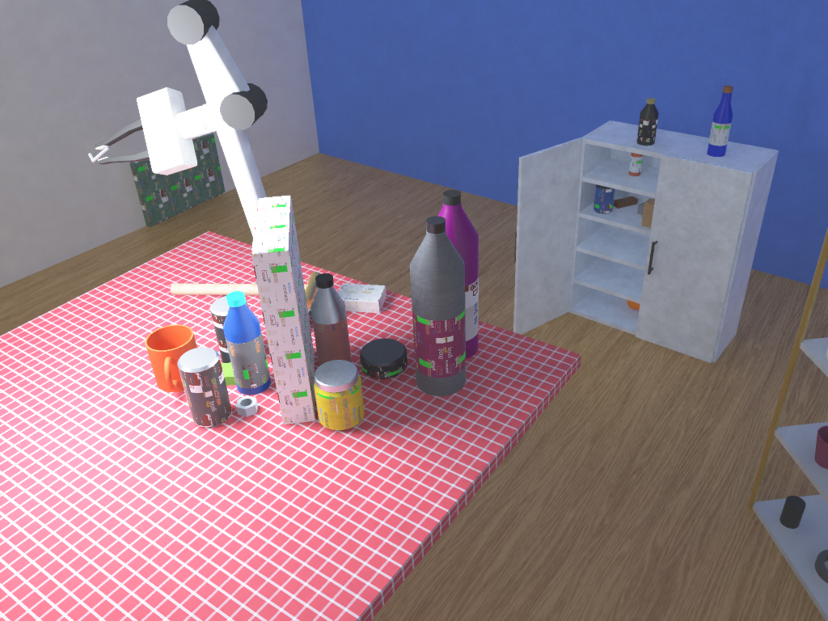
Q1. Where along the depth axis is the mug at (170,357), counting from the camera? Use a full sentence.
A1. Relative to the camera, the mug at (170,357) sits at a depth of 1.24 m.

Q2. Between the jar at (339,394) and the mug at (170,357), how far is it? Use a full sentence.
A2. Going straight from the mug at (170,357) to the jar at (339,394) covers 0.32 m.

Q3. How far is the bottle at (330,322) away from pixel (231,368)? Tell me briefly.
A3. From the bottle at (330,322) to pixel (231,368) it is 0.21 m.

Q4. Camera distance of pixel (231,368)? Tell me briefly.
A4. Measured from the camera, pixel (231,368) is 1.31 m away.

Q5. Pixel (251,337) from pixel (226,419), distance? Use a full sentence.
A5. The segment joining pixel (251,337) and pixel (226,419) has a length of 0.14 m.

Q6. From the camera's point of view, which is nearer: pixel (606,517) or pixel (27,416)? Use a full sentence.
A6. Comparing pixel (606,517) and pixel (27,416), the smaller distance from the camera belongs to pixel (27,416).

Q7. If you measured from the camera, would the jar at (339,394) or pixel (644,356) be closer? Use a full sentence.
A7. When the jar at (339,394) and pixel (644,356) are compared by distance to the camera, the closer is the jar at (339,394).

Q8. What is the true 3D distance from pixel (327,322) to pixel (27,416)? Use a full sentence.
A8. The real-world distance between pixel (327,322) and pixel (27,416) is approximately 0.54 m.

